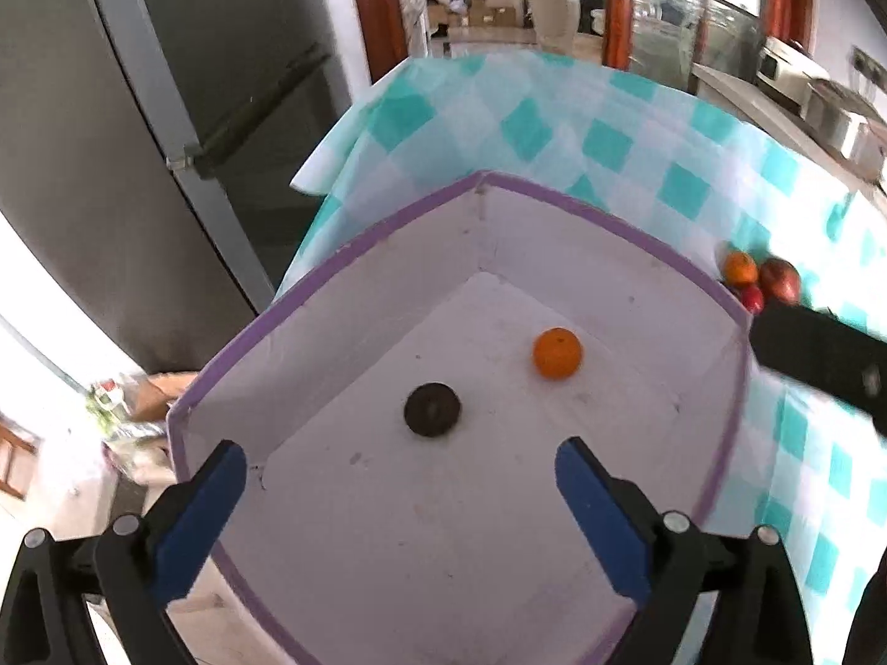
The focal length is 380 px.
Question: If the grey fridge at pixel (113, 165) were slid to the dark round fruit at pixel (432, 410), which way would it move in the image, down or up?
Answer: Down

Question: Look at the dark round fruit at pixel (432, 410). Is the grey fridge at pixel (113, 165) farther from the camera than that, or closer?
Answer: Farther

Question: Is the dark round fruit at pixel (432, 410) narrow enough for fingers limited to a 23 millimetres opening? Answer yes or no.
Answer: No

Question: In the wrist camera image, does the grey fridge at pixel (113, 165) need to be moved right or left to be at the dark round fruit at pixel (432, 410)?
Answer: Right

